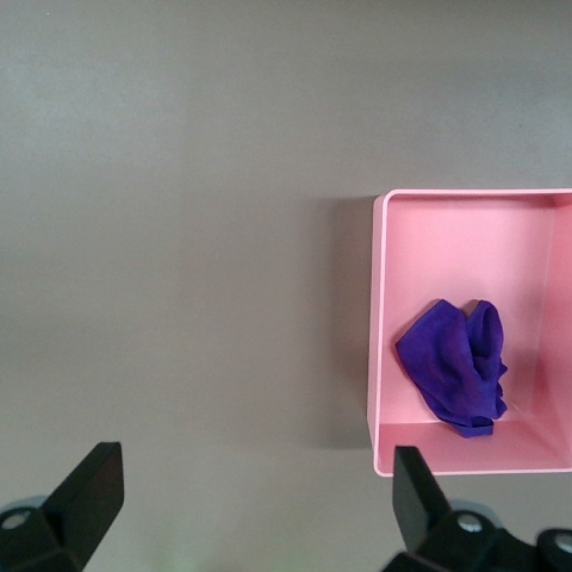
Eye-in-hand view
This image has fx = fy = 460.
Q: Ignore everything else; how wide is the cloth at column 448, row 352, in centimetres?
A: 11.3 cm.
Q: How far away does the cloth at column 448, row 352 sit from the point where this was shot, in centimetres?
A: 55.3 cm.
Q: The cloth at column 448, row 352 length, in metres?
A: 0.174 m.
